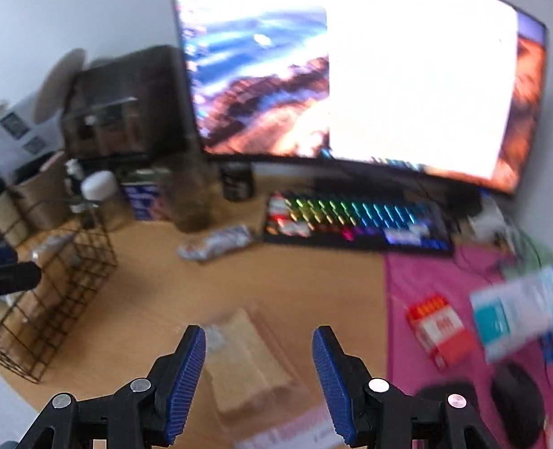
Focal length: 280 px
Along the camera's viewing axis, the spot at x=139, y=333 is 0.303 meters out.
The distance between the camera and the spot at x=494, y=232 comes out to 0.392 meters.
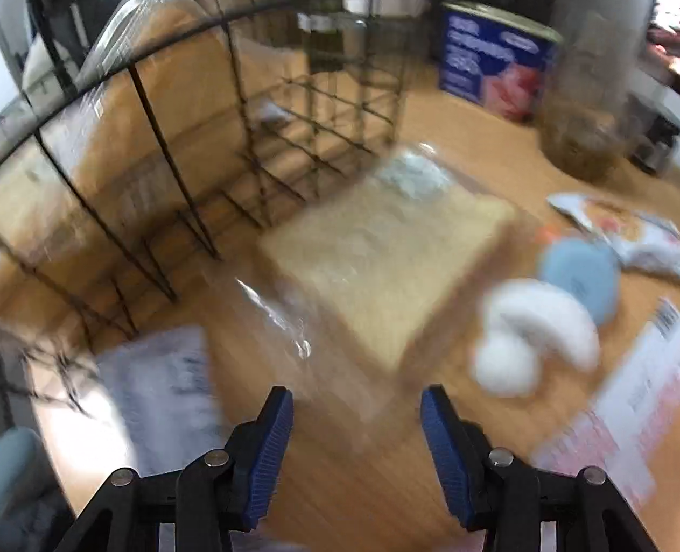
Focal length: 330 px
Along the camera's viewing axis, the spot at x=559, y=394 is 0.115 meters out.
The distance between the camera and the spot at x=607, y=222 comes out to 0.135 meters.
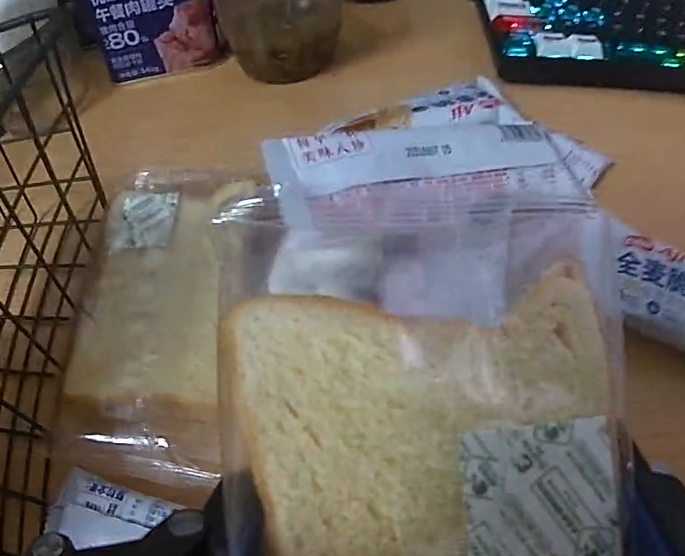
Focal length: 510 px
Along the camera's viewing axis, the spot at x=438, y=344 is 0.089 meters out.
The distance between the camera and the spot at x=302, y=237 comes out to 0.102 meters.
